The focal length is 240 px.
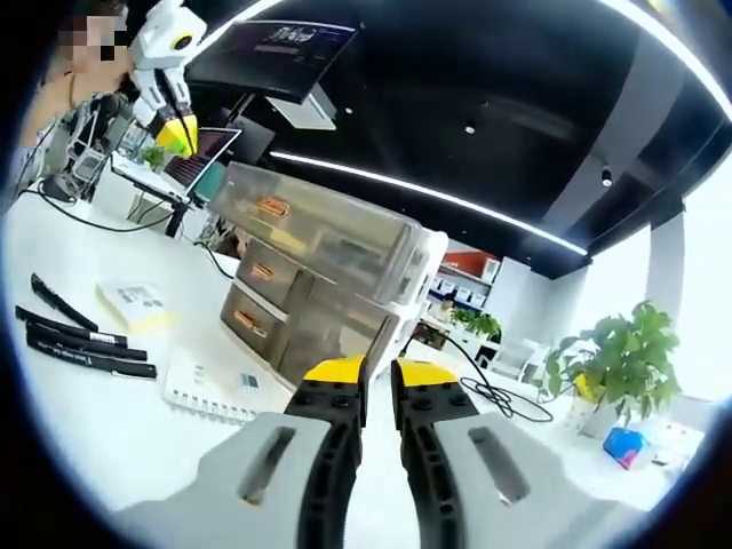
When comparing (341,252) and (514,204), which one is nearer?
(341,252)

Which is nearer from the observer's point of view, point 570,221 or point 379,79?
point 379,79

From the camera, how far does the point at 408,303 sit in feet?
0.767

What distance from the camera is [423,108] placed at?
2293 millimetres

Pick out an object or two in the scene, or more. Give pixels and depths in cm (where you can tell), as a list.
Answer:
- pens (71, 339)
- notepad (212, 383): 15.3 cm

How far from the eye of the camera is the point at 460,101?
195.5 centimetres

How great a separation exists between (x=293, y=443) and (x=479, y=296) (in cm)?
507.6

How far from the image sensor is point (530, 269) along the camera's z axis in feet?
14.255

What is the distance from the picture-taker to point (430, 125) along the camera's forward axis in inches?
99.23

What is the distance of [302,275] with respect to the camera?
264mm

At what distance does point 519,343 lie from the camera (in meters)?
2.284

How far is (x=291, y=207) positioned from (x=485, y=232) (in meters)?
4.814

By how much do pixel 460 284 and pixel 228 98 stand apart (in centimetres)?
562.6

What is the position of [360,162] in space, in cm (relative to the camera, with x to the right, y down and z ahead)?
(-27.4, -167.3, 412.8)

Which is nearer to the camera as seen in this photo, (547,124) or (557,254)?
(547,124)

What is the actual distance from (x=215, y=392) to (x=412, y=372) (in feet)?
0.561

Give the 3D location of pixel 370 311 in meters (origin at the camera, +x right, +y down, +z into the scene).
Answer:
(-0.006, 0.056, 0.237)

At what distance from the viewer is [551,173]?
2.105 meters
